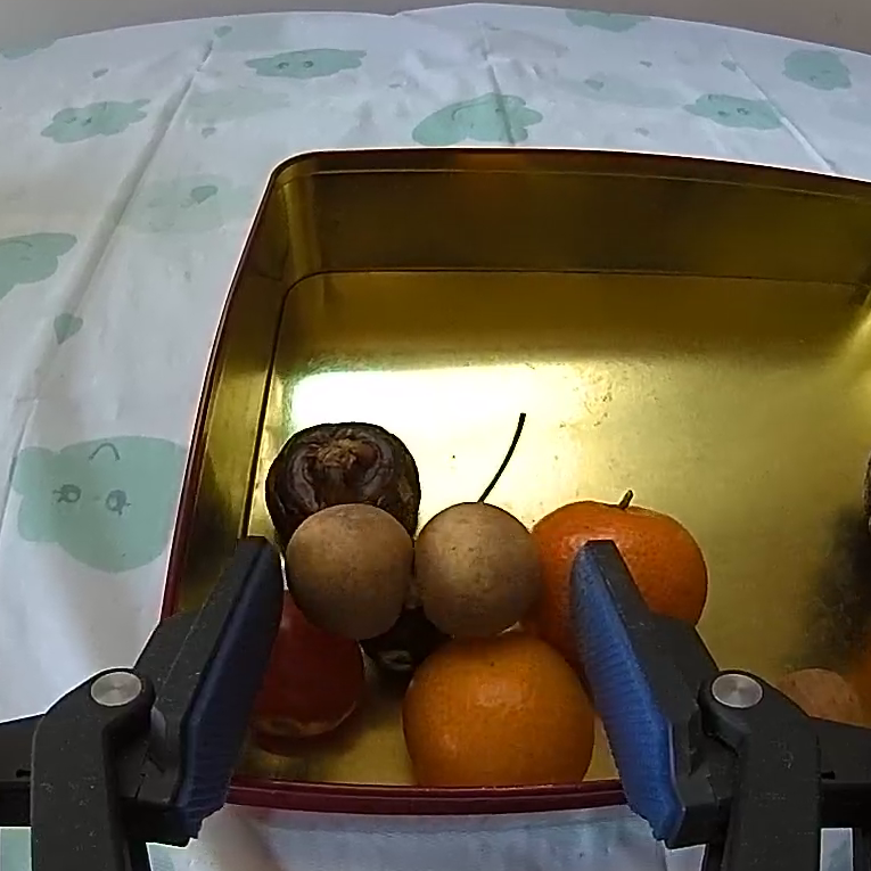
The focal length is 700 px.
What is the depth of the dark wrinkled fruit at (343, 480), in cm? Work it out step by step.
True span ~ 3.6 cm
Endpoints: (266, 486), (418, 475)
Span in pixels = sqrt((418 - 266)**2 + (486 - 475)**2) = 152 px
Depth = focal length * true span / span in pixels = 700 * 3.6 / 152 = 16.6 cm
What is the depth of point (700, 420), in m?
0.200
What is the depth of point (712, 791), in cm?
6.2
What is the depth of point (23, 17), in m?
0.518
